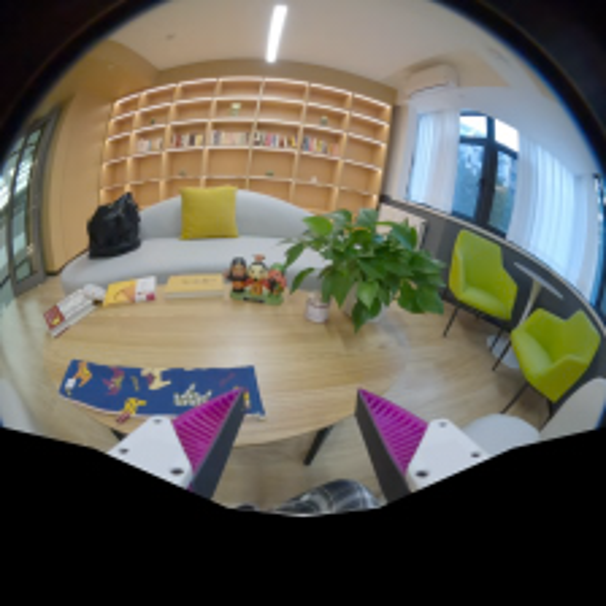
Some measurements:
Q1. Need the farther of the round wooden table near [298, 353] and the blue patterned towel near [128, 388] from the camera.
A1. The round wooden table.

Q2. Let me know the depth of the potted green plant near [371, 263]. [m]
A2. Roughly 0.536 metres.

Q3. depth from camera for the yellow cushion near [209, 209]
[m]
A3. Roughly 1.415 metres.

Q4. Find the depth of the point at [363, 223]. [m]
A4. Roughly 0.616 metres.

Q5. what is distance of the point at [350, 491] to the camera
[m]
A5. Roughly 0.266 metres.

